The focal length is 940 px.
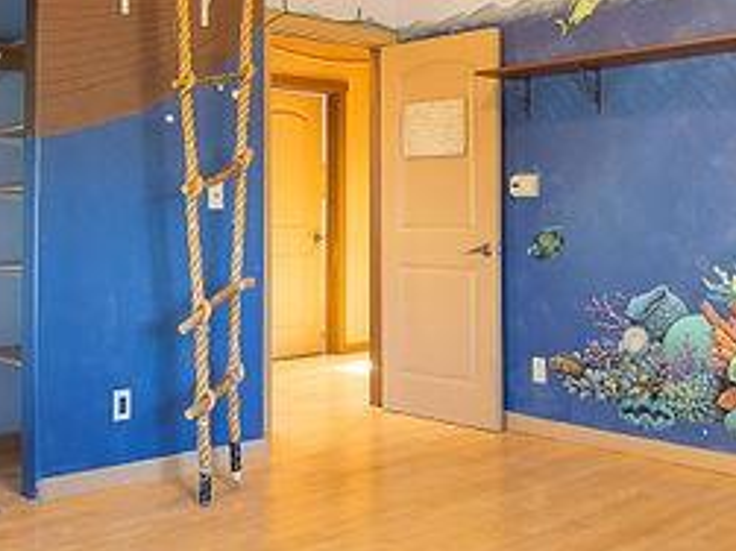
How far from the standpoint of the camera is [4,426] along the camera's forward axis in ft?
14.5

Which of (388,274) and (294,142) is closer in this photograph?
(388,274)

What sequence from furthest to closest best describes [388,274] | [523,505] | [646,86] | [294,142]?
[294,142] > [388,274] > [646,86] > [523,505]

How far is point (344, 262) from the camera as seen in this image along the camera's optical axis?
290 inches

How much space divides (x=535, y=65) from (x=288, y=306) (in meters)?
3.30

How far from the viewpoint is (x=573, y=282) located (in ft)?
15.1

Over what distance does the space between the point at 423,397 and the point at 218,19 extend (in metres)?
2.32

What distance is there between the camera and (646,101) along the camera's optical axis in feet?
14.1

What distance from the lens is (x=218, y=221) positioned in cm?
408

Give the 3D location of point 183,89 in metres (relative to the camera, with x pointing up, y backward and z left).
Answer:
(0.71, -3.51, 0.70)

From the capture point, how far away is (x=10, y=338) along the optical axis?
4.43 m

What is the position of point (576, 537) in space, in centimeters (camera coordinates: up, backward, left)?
(-87, -326, -70)

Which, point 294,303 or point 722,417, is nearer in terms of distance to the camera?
point 722,417

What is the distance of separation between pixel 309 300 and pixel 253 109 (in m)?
3.24

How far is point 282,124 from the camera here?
7.07m

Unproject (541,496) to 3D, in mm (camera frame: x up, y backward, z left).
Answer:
(-844, -3729, -667)

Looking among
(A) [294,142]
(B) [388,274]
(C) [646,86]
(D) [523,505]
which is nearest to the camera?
(D) [523,505]

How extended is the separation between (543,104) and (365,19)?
1.19 metres

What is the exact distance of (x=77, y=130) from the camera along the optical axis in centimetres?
362

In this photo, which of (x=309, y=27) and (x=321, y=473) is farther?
(x=309, y=27)

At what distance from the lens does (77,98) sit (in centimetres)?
361

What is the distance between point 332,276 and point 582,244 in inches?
123

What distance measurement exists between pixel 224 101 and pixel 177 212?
54 cm
